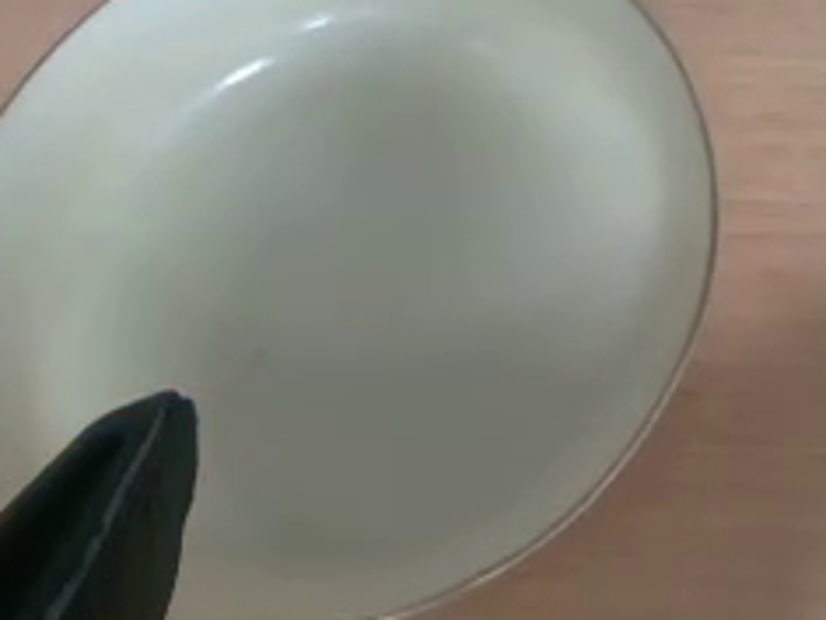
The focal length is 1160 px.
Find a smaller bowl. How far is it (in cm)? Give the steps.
Pixel: (337, 201)
Endpoints: (37, 71), (629, 451)
Apparent span = √((629 − 37)² + (451 − 71)²) = 703 px
True span ≈ 12.6 cm
Distance = focal length × true span ÷ apparent span = 1160 × 12.6 ÷ 703 = 20.8 cm
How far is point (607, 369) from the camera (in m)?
0.20
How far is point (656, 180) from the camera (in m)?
0.21
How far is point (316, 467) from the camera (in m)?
0.20
